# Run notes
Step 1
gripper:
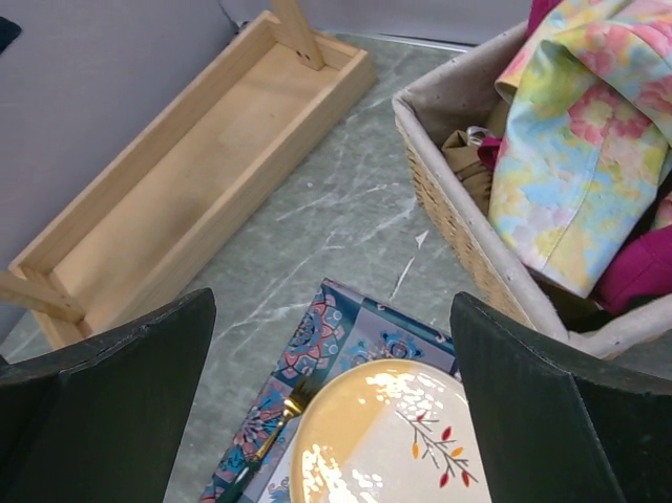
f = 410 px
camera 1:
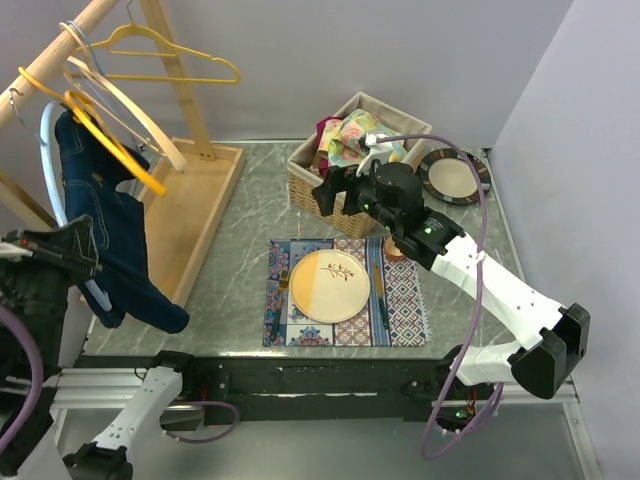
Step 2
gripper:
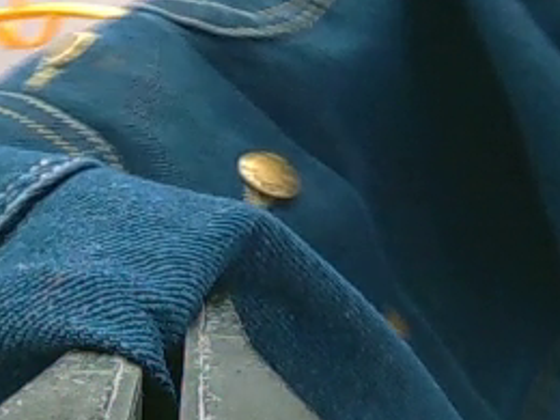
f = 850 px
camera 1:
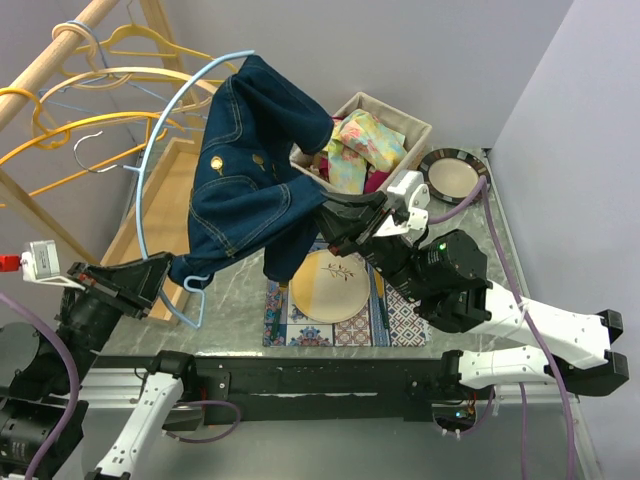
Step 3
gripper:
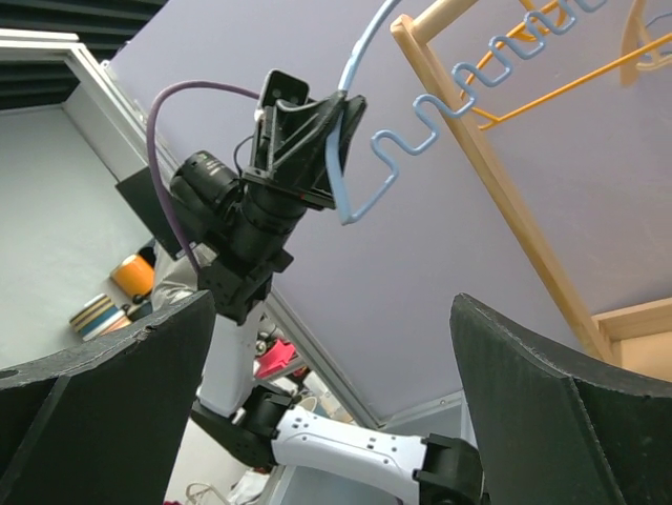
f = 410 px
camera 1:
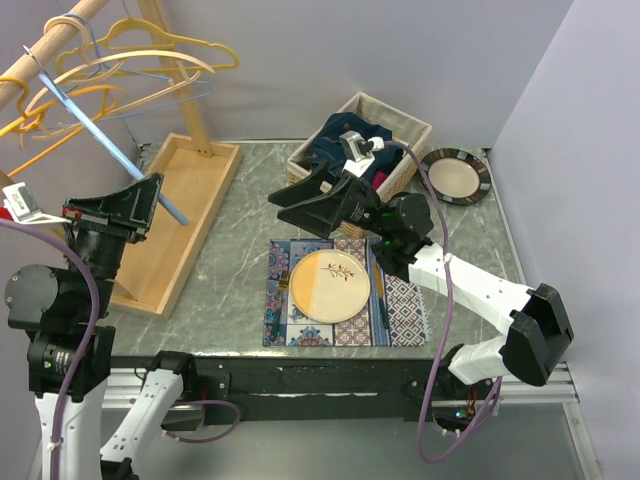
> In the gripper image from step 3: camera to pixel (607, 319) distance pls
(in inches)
Seen from the camera, pixel (607, 319) lies at a depth of 24.7 inches.
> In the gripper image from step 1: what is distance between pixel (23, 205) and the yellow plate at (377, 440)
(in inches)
The straight-line distance between pixel (23, 205) and the yellow plate at (377, 440) is 24.0 inches.
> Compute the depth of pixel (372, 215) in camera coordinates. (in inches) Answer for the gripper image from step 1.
Looking through the camera, pixel (372, 215) is about 20.6 inches away.
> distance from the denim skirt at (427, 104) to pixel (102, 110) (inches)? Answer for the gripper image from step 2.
Going straight from the denim skirt at (427, 104) to pixel (102, 110) covers 4.1 inches.
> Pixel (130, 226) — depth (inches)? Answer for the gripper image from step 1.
Along the camera's viewing axis, pixel (130, 226) is 24.9 inches out.
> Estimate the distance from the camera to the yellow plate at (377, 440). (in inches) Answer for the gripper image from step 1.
The depth at the yellow plate at (377, 440) is 15.9 inches.
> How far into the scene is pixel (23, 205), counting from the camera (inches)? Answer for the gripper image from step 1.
The camera sees pixel (23, 205) at a depth of 24.1 inches.
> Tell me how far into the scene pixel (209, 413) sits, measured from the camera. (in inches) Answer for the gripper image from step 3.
Pixel (209, 413) is at a depth of 21.3 inches.
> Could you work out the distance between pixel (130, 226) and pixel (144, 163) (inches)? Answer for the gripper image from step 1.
The estimated distance from pixel (144, 163) to pixel (130, 226) is 4.2 inches.
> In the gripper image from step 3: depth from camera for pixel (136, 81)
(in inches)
From where the picture was taken, pixel (136, 81) is about 28.8 inches away.
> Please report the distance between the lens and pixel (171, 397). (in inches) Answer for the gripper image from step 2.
The distance between the lens and pixel (171, 397) is 3.9 inches.
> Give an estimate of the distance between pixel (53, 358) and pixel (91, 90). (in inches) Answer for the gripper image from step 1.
Pixel (53, 358) and pixel (91, 90) sit about 27.4 inches from each other.
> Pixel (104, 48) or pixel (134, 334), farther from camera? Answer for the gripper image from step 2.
For pixel (104, 48) versus pixel (134, 334), the deeper object is pixel (104, 48).
